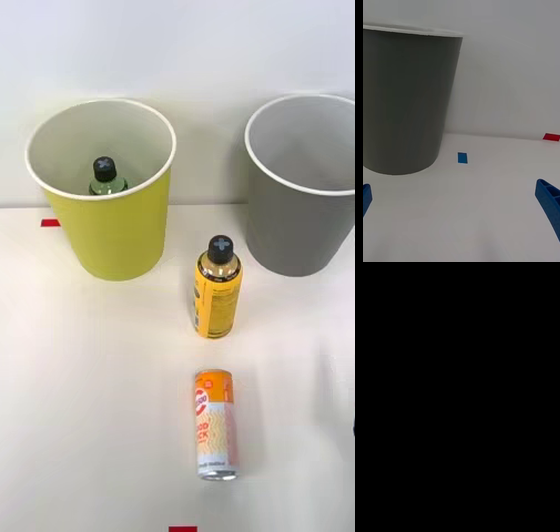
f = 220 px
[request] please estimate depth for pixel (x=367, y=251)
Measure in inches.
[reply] 9.7 in
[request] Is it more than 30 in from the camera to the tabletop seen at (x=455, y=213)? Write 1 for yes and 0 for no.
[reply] 0
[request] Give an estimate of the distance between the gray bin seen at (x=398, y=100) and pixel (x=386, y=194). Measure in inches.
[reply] 5.6 in
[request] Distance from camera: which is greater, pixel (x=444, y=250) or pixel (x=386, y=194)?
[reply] pixel (x=386, y=194)
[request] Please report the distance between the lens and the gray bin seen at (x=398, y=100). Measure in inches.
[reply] 12.0 in
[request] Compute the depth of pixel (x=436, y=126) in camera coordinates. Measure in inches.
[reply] 14.6 in
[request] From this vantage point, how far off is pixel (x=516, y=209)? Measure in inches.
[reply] 13.4 in
